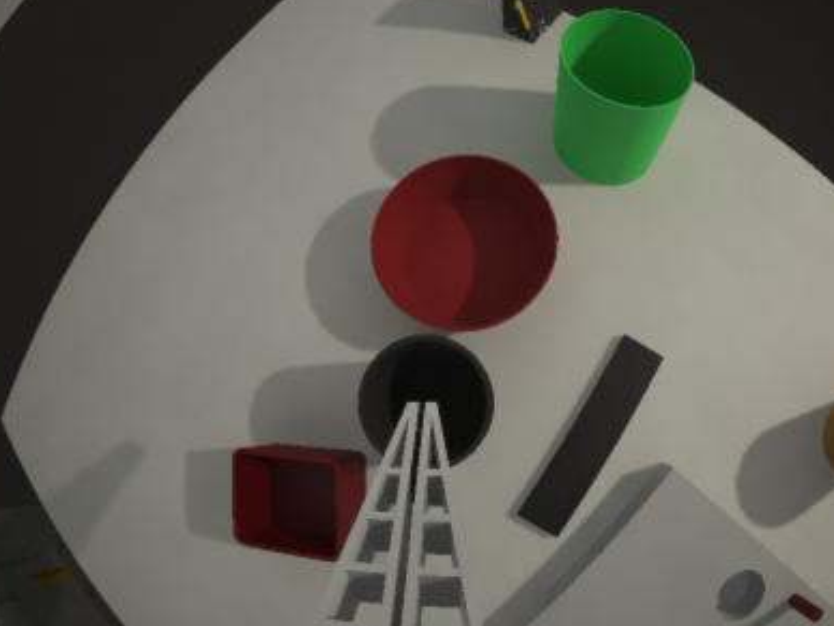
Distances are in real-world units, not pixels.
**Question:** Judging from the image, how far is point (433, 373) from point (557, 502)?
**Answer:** 10.2 centimeters

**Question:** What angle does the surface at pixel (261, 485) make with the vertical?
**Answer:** 3 deg

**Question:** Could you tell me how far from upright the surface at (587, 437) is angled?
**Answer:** 90 deg

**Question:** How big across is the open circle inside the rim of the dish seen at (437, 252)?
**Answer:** 9.7 centimeters

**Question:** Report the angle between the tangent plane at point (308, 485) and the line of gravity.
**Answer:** 90 deg

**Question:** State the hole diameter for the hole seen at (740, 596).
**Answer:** 3.4 centimeters

